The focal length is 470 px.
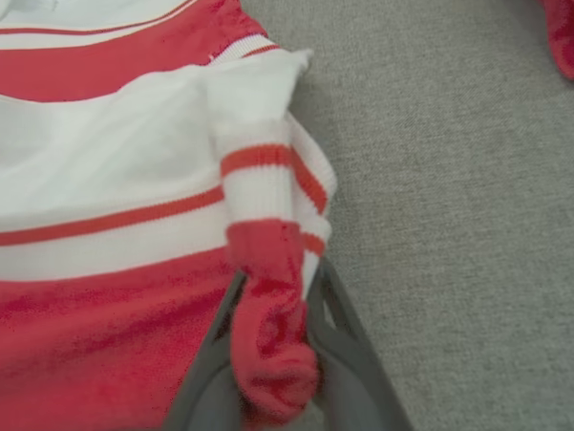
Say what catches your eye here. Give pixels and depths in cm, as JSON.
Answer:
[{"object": "folded-in white sleeve", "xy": [97, 148], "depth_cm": 16.5}]

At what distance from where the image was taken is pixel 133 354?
0.413ft

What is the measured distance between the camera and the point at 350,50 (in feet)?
0.68

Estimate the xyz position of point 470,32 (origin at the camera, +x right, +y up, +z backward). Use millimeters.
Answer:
(76, 76, -201)

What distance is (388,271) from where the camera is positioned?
0.459 ft

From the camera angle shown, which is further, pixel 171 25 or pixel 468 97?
pixel 171 25

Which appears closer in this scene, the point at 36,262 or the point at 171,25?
the point at 36,262

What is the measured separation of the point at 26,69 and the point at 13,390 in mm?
170

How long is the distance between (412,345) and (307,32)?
0.15 metres

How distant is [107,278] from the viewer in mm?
135

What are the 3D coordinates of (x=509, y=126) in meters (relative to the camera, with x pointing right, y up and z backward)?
(0.076, 0.030, -0.165)

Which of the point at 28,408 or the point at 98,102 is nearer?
the point at 28,408

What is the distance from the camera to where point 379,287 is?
138mm

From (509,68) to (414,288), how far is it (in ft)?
0.33

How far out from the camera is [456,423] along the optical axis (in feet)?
0.37

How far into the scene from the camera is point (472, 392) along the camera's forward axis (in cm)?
11.7

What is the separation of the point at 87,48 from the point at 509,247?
213 mm

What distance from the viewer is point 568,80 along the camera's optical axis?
0.17 meters
